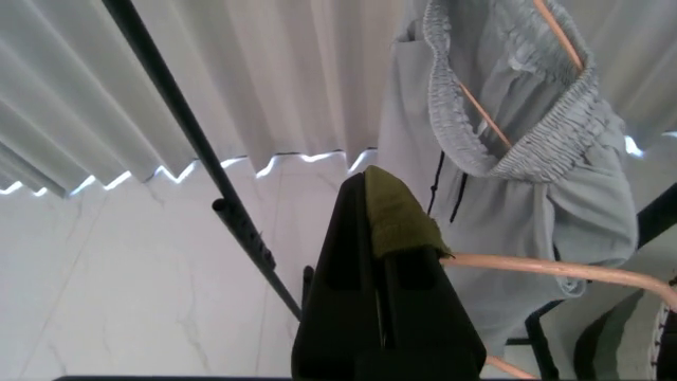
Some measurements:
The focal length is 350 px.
Query: I'm trying to tell which is farther from the camera, the surface at (614, 348) or the surface at (481, 68).
Result: surface at (614, 348)
Query: So how far away from us is the surface at (555, 67) in this picture in centimeters? Digits only.
Result: 29.9
Query: Tell me the distance from the camera to the surface at (614, 324). [centimeters] Digits only.
Result: 80.9
Query: Depth reading at the surface at (277, 20) in centimeters? Digits only.
Result: 102.3
Query: Distance from camera to the surface at (94, 188) minus distance to the surface at (670, 255): what is it in centimeters? Digits only.
Result: 42.9
